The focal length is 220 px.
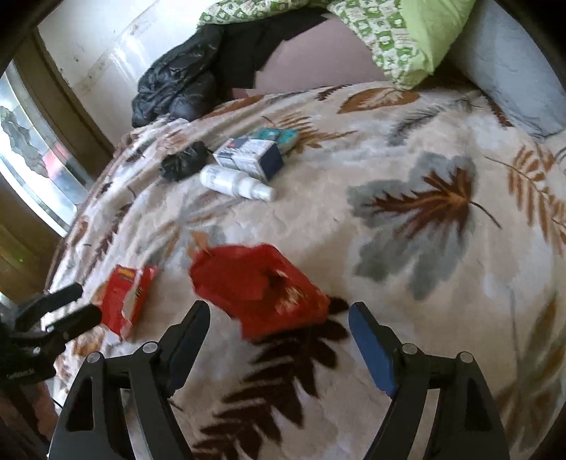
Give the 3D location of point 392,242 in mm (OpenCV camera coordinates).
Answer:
(81, -1, 142)

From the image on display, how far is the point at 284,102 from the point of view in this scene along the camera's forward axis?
0.373 meters

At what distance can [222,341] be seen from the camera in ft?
0.452

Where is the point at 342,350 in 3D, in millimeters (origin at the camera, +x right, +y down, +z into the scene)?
(37, 62, 113)

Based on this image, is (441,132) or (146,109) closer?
(441,132)

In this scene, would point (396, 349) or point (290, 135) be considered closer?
point (396, 349)

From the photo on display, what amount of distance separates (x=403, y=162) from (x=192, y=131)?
0.462 metres

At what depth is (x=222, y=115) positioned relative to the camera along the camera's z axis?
1.440 ft

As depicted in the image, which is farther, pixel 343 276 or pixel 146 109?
pixel 146 109

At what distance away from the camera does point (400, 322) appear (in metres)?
0.109

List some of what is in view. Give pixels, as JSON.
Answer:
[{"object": "window", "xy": [31, 152]}]

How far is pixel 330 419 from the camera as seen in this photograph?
0.293ft

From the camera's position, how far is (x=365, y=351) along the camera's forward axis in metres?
0.085

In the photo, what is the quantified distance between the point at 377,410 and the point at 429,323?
2.30 inches

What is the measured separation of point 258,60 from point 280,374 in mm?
605

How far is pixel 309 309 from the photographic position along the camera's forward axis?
0.388 feet

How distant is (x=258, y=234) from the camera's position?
0.192m

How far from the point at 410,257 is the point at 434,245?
2.2cm
